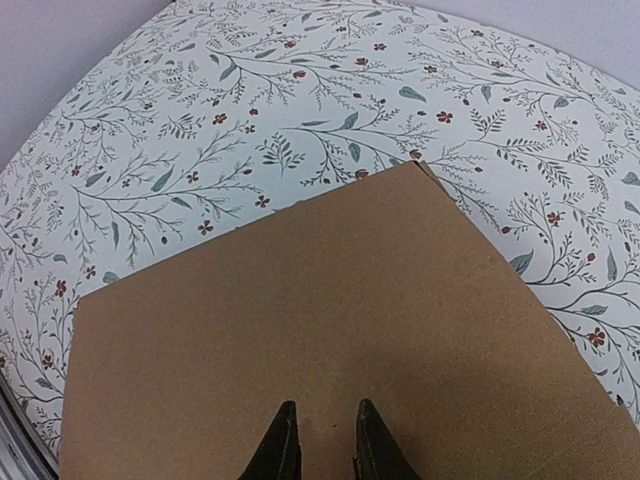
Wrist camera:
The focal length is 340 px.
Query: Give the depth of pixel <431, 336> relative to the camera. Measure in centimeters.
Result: 14.2 centimeters
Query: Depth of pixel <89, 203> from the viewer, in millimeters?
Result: 322 millimeters
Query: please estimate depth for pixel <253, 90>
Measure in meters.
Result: 0.360 meters
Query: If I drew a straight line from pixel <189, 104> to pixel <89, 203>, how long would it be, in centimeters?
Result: 16.6 centimeters
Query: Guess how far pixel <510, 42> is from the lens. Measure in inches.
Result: 14.1 inches
